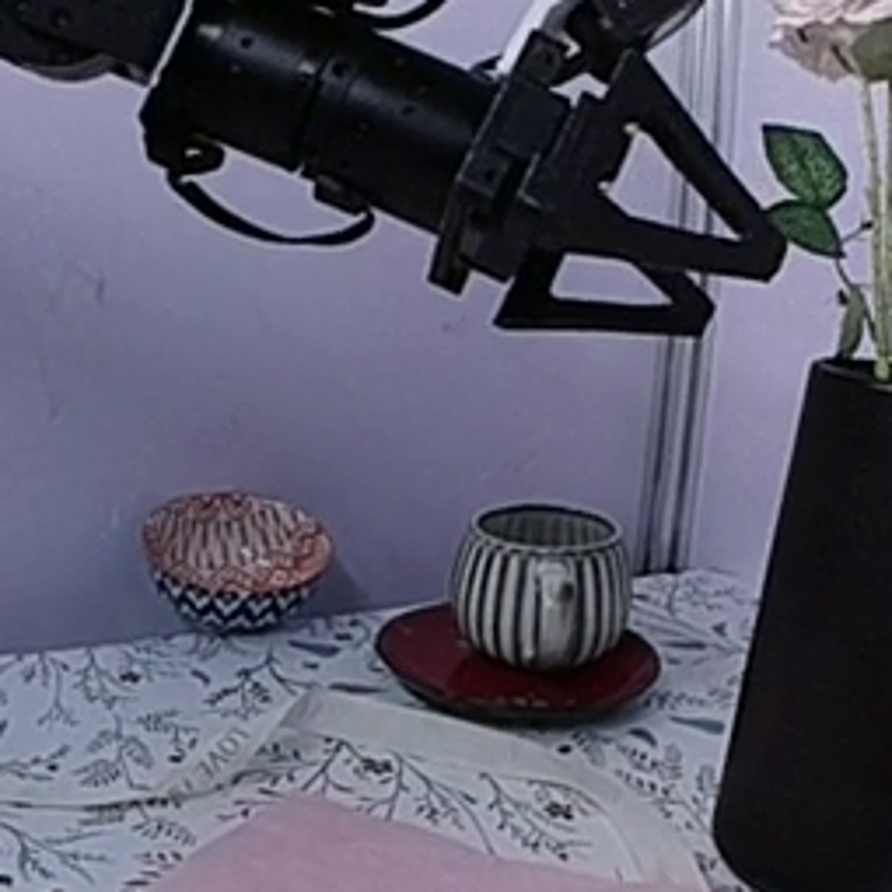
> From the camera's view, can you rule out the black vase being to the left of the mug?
yes
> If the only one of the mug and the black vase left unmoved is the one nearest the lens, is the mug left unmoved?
no
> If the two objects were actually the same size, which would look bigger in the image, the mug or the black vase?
the black vase
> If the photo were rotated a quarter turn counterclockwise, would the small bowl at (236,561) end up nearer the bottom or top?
bottom
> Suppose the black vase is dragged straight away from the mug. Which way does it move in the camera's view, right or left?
right
